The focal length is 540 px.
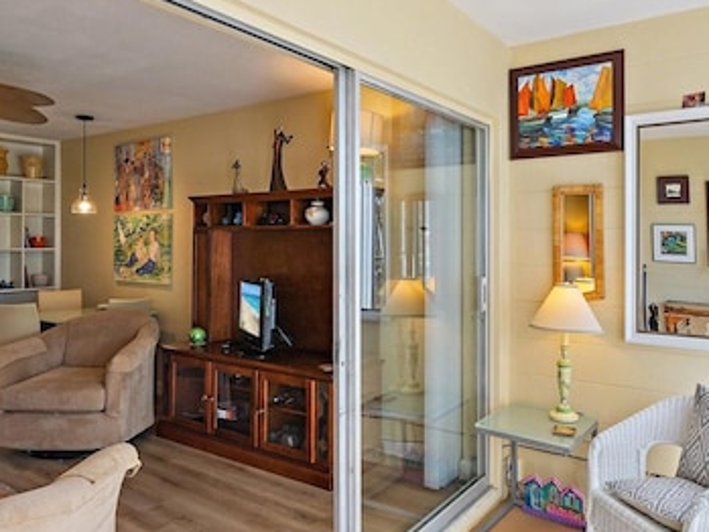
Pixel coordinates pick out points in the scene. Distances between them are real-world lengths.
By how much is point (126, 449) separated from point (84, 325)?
2.73m

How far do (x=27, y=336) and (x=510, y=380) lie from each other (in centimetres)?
384

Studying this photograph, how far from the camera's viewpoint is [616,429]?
248cm

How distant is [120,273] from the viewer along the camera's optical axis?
534 cm

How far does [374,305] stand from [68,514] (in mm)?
1316

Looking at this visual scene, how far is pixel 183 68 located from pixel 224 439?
8.25 ft

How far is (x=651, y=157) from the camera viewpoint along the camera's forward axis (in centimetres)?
268

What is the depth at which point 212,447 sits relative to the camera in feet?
13.1

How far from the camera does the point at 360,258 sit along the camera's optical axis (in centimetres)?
226

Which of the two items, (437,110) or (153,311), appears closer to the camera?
(437,110)

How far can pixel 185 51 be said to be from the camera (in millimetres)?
3228

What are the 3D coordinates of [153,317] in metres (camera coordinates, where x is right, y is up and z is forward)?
(-1.62, -0.42, 4.63)

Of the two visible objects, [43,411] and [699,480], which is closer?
[699,480]

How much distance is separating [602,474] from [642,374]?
633 millimetres

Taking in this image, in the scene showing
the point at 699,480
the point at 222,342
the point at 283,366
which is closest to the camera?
the point at 699,480

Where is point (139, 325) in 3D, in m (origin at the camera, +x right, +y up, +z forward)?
(-1.65, -0.46, 4.43)

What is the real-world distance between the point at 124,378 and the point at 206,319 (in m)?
0.80

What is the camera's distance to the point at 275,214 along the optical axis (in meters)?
4.08

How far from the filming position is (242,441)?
3859 mm

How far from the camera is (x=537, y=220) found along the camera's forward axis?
3122mm

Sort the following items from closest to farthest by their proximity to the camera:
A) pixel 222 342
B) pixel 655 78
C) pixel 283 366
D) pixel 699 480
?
pixel 699 480, pixel 655 78, pixel 283 366, pixel 222 342

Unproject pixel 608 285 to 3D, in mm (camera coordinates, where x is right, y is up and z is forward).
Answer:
(1398, -105, 2856)

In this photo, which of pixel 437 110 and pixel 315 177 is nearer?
pixel 437 110
